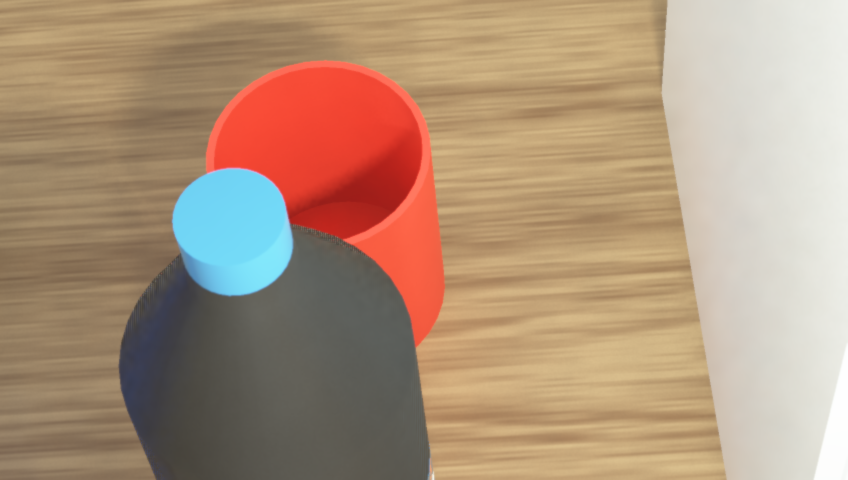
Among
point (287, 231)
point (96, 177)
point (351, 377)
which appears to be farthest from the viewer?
point (96, 177)

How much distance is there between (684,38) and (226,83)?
228mm

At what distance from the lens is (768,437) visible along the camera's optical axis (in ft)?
2.343

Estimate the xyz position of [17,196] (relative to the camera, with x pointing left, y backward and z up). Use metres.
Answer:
(0.180, -0.932, 0.019)

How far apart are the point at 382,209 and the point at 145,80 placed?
0.133m

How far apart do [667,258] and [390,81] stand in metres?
0.155

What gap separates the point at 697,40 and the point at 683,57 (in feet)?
0.161

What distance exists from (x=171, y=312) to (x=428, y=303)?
292 millimetres

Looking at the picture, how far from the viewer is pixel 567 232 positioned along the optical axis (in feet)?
2.970

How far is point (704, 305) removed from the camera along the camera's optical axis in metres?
0.859

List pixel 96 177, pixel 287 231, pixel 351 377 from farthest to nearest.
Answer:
pixel 96 177 → pixel 351 377 → pixel 287 231

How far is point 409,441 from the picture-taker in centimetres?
63.6

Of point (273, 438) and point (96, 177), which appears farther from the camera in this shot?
point (96, 177)

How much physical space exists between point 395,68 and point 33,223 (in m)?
0.176

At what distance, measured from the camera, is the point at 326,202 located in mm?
914

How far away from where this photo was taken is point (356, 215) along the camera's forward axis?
35.88 inches

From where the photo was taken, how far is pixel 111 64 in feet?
3.166

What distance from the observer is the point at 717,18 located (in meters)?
0.735

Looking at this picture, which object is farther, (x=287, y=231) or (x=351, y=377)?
(x=351, y=377)

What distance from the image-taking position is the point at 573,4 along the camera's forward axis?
0.966m

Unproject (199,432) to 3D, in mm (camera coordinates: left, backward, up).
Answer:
(63, -593, -54)

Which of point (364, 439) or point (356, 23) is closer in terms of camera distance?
point (364, 439)

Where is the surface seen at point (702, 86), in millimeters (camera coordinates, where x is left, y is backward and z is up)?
(-105, -795, 58)
